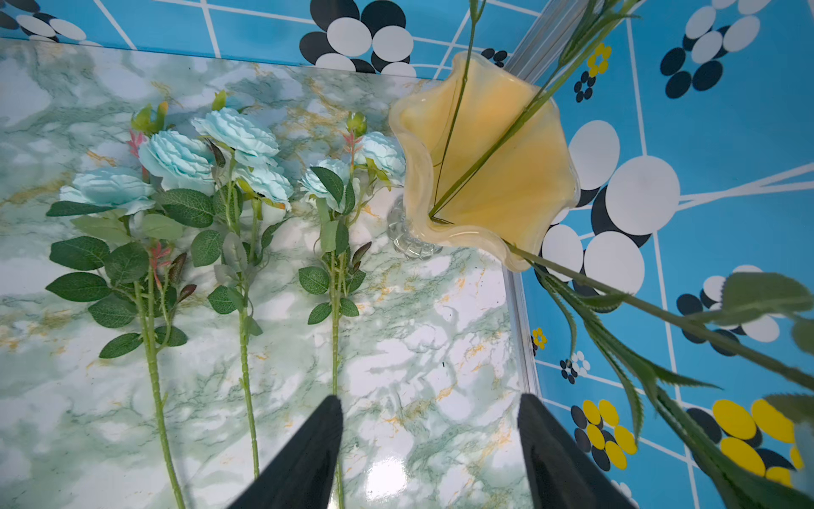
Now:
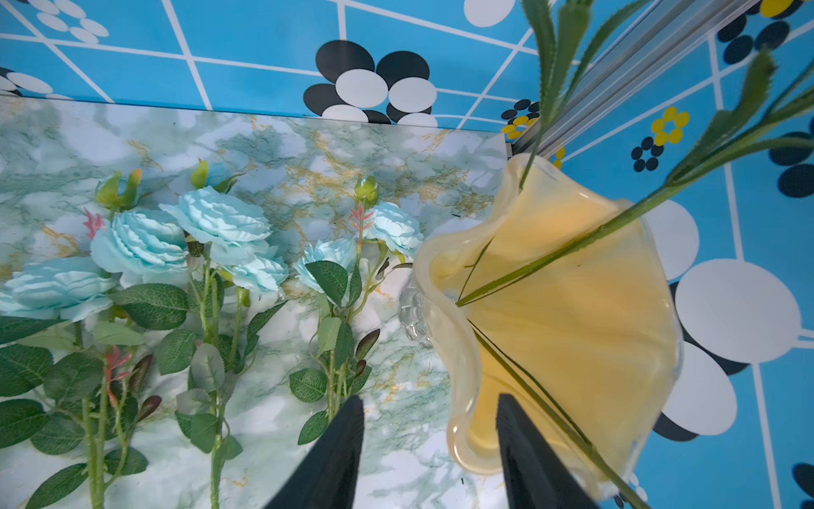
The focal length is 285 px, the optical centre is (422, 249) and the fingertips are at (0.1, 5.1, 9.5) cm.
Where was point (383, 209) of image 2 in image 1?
[370, 136]
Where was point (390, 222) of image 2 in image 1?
[377, 144]
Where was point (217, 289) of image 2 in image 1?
[237, 198]
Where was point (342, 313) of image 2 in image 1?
[340, 218]
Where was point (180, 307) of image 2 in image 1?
[208, 211]
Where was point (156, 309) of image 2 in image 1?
[190, 210]
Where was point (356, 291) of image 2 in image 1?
[350, 201]
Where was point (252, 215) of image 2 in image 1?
[265, 130]
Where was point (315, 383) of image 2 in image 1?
[320, 280]
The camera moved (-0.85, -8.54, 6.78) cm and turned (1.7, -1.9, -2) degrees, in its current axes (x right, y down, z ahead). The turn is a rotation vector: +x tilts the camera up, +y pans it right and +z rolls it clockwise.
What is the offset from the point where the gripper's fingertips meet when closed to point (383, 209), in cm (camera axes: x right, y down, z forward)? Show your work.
Same point in image 1: (370, 136)
Lens distortion: small, but non-square pixels can throw off triangulation
Estimated depth ≈ 29.3 cm
Right of the camera ≈ -4.1 cm
Down from the camera ≈ -3.8 cm
Offset = (right, down, depth) − fingertips = (-4.1, -3.8, 29.3) − (0.1, 5.1, 9.5) = (-4.2, -8.9, 19.8) cm
If I closed now, would that point be between the fingertips? no
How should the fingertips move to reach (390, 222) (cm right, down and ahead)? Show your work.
Same point in image 1: (377, 144)
Lens distortion: small, but non-square pixels can throw off triangulation
Estimated depth ≈ 28.2 cm
Right of the camera ≈ -3.1 cm
Down from the camera ≈ -2.5 cm
Offset = (right, down, depth) − fingertips = (-3.1, -2.5, 28.2) − (0.1, 5.1, 9.5) = (-3.2, -7.6, 18.7) cm
If I closed now, would that point be between the fingertips? no
